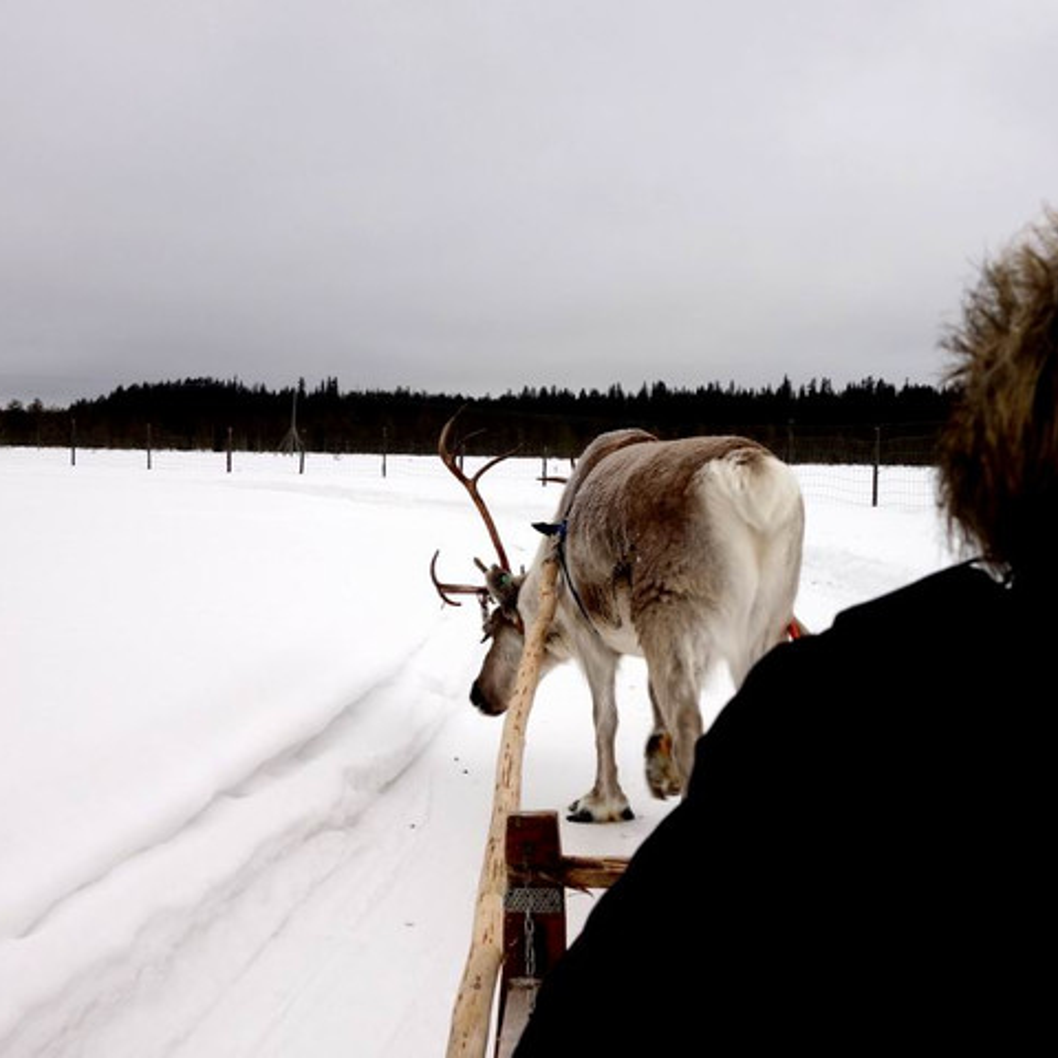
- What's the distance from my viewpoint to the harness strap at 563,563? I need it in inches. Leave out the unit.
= 109.4
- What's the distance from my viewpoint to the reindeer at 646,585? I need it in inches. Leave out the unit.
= 93.0
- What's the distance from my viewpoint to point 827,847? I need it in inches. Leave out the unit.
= 30.5
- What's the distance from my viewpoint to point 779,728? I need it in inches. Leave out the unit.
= 31.6
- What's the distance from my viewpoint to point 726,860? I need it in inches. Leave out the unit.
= 31.1
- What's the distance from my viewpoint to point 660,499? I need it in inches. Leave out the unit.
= 92.0
